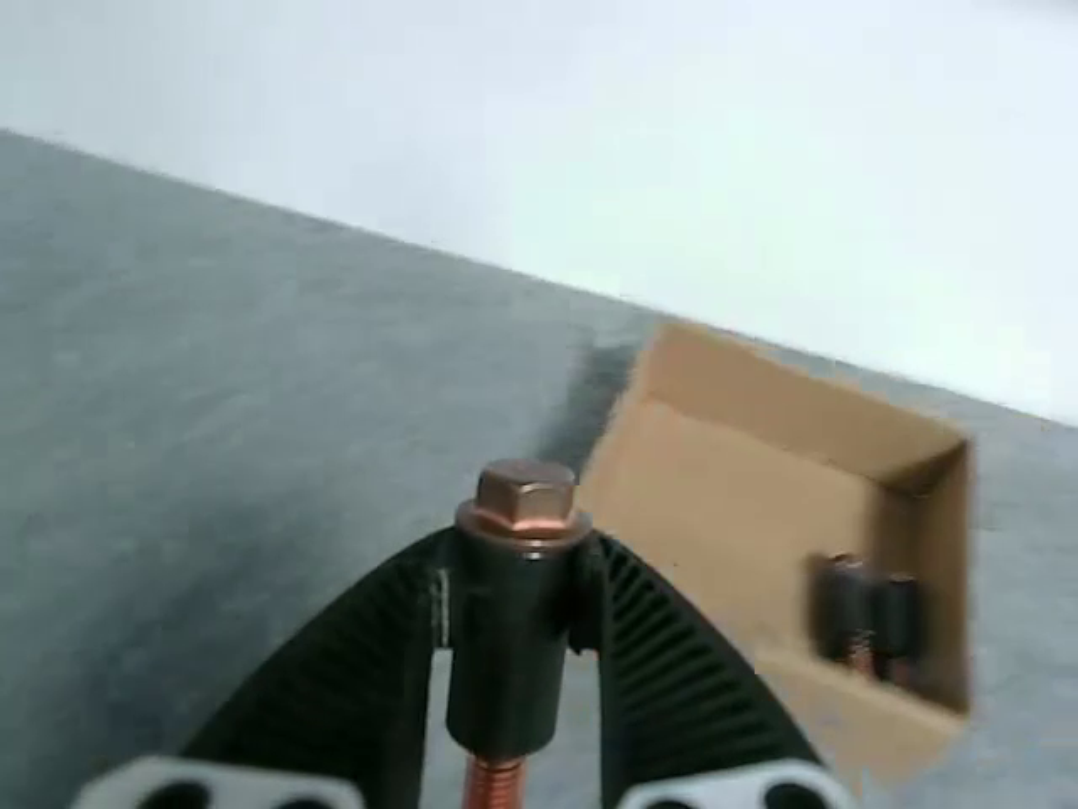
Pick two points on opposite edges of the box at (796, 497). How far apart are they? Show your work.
Real size ≈ 19.6 cm
Endpoints: (650, 346), (969, 676)
Size in the image = √((969 - 650)² + (676 - 346)²) = 459 px
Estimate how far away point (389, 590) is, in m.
0.11
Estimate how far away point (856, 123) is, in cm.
37.3
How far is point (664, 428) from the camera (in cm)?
39.8
